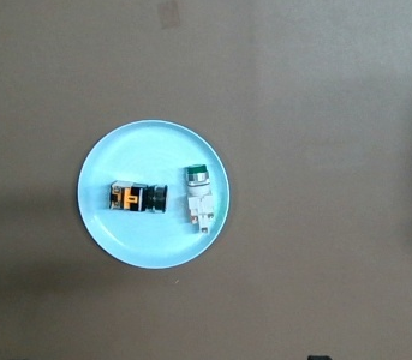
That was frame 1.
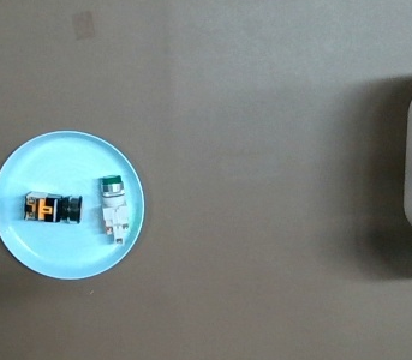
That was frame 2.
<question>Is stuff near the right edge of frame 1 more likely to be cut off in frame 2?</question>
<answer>no</answer>
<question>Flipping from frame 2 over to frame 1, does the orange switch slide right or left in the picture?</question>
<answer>right</answer>
